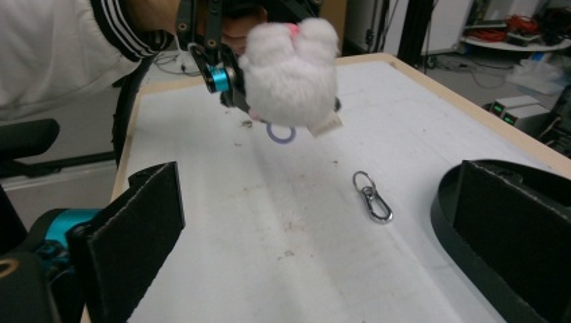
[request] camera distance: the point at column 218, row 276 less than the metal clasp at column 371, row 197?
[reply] yes
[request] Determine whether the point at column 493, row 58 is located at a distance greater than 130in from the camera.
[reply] no
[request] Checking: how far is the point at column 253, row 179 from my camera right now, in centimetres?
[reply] Roughly 35.3cm from the viewpoint.
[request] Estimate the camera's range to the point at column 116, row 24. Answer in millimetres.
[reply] Looks like 263mm.
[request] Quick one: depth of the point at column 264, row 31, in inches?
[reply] 5.4in.
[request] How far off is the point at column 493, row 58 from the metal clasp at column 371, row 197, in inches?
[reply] Estimated: 113.2in.
